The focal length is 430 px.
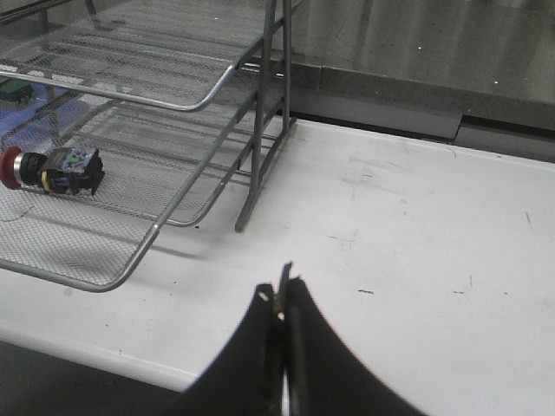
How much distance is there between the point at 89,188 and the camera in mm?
377

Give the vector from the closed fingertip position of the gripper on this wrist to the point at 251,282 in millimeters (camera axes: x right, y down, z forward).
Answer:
(-27, 54, 318)

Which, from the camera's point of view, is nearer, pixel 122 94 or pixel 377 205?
pixel 122 94

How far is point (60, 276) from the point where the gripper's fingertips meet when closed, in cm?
25.0

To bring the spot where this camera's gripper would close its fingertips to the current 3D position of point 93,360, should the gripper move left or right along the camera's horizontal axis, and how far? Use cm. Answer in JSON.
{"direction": "left", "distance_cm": 15.5}

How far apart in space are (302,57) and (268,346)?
0.648 m

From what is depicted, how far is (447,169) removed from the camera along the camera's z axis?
0.631 meters

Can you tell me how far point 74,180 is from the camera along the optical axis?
366 millimetres

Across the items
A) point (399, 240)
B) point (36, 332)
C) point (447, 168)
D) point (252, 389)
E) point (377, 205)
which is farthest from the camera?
point (447, 168)

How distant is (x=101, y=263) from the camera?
437mm

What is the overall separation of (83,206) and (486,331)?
0.452 metres

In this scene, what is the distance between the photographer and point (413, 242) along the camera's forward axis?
1.645ft

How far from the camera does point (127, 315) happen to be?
391 mm

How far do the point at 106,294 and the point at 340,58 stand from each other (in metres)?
0.499

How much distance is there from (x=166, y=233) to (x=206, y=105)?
167 mm

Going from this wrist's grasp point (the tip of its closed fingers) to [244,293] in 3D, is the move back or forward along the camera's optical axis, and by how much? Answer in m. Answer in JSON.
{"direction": "forward", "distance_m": 0.305}

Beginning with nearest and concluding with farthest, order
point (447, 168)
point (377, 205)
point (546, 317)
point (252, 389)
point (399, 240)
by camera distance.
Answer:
point (252, 389)
point (546, 317)
point (399, 240)
point (377, 205)
point (447, 168)

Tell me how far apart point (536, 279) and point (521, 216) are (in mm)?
115

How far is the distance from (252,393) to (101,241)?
436 millimetres

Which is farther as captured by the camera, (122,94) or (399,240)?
(399,240)

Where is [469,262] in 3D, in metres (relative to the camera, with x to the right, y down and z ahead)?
(0.218, 0.072, 0.482)

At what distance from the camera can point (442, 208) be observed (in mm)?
557

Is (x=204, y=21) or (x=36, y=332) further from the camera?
(x=204, y=21)

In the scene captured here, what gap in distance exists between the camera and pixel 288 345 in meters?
0.090

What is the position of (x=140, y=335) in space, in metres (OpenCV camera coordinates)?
(-0.118, 0.120, 0.375)

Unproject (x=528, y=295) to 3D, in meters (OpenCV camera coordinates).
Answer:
(0.264, 0.102, 0.449)

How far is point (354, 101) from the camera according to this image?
681mm
